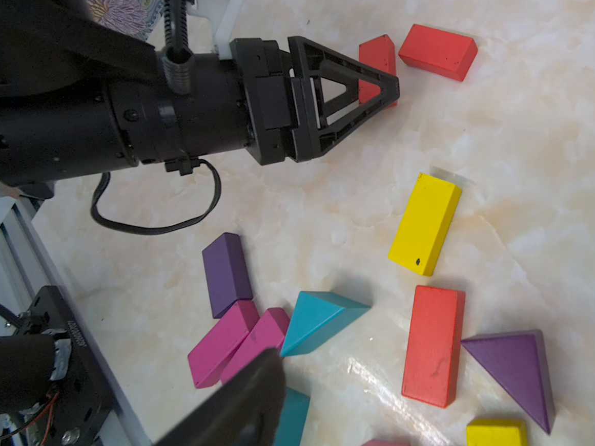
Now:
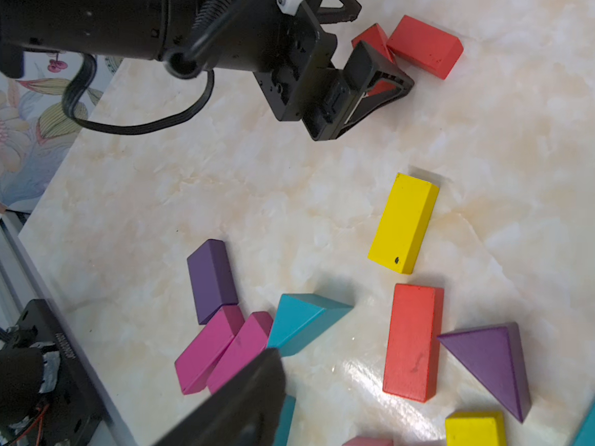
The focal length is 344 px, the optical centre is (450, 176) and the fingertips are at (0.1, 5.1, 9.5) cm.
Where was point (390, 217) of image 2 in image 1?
[412, 217]
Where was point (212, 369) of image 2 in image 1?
[226, 364]
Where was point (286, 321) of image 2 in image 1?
[303, 319]
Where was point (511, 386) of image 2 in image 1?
[538, 396]
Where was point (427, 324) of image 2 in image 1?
[448, 328]
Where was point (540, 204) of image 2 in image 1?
[566, 210]
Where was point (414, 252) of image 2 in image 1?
[436, 254]
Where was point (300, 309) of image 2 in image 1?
[318, 307]
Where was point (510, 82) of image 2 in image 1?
[536, 85]
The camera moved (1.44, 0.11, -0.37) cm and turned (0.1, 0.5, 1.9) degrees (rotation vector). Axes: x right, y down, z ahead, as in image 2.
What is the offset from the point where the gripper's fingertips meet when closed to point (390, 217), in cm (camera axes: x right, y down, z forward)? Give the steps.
In image 1: (412, 217)
Lens distortion: small
Without the rotation = (412, 217) rotated by (-0.1, -0.5, -1.9) degrees = (410, 219)
Shift in x = 410 − 390 = 20 px
Pixels from centre = 410 − 450 = -40 px
Depth = (focal length × move right − pixels from centre × move ahead) ÷ shift = (344 × 1.44 − (-40) × (-0.37)) ÷ 20 = (495.36 − 14.8) ÷ 20 = 480.56 ÷ 20 = 24.0 cm
Right of the camera ≈ -4.2 cm
Down from the camera ≈ 2.6 cm
From the fingertips = (right, down, depth) − fingertips = (-4.2, 2.6, 24.0) − (0.1, 5.1, 9.5) = (-4.3, -2.5, 14.5) cm
Between the fingers? no
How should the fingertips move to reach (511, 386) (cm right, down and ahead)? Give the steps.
In image 1: (538, 396)
Lens distortion: small
Without the rotation = (538, 396) rotated by (-0.1, -0.5, -1.9) degrees = (542, 393)
Shift in x = 542 − 511 = 31 px
Pixels from centre = 542 − 450 = 92 px
Depth = (focal length × move right − pixels from centre × move ahead) ÷ shift = (344 × 1.44 − 92 × (-0.37)) ÷ 31 = (495.36 − (-34.04)) ÷ 31 = 529.4 ÷ 31 = 17.1 cm
Right of the camera ≈ 3.0 cm
Down from the camera ≈ 9.8 cm
From the fingertips = (right, down, depth) − fingertips = (3.0, 9.8, 17.1) − (0.1, 5.1, 9.5) = (2.9, 4.7, 7.6) cm
Between the fingers? no
